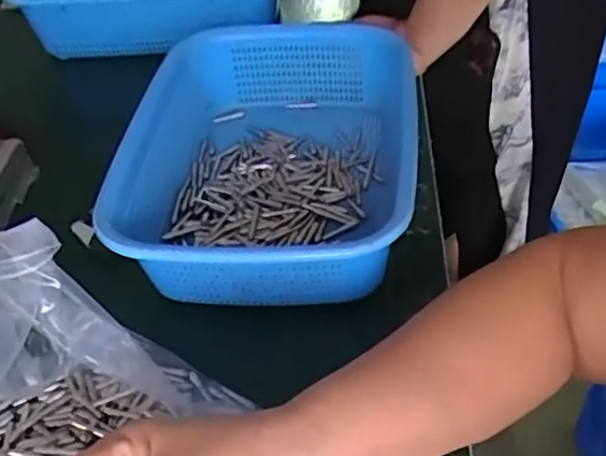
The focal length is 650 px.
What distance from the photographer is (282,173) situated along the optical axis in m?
0.549

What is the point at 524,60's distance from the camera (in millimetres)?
633

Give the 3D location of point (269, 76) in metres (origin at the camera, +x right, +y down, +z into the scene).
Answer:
(-0.029, -0.138, 0.629)

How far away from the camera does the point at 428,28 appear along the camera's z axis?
717mm

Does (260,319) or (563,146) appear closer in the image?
(260,319)

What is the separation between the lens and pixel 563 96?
0.789 m

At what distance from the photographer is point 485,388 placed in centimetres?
33.5

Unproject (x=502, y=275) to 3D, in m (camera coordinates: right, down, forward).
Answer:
(0.115, 0.028, 0.362)

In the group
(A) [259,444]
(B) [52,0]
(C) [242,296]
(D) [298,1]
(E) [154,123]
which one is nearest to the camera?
(A) [259,444]

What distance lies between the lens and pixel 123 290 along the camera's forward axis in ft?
1.503

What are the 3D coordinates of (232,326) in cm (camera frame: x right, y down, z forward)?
(-4.9, 7.1, 46.3)

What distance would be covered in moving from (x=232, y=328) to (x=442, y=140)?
407 millimetres

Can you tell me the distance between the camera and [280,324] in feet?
1.510

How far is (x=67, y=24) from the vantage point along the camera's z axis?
2.385 ft

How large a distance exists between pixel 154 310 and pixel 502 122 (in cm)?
41.5

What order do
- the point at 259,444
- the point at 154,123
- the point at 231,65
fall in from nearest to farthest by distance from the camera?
the point at 259,444 < the point at 154,123 < the point at 231,65

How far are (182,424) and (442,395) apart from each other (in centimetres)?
13.0

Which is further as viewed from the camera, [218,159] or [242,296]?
[218,159]

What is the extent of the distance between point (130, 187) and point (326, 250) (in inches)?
6.97

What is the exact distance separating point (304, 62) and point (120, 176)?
219mm

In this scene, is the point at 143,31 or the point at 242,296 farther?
the point at 143,31

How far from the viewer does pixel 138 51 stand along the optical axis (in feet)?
2.455

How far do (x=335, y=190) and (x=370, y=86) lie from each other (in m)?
0.134
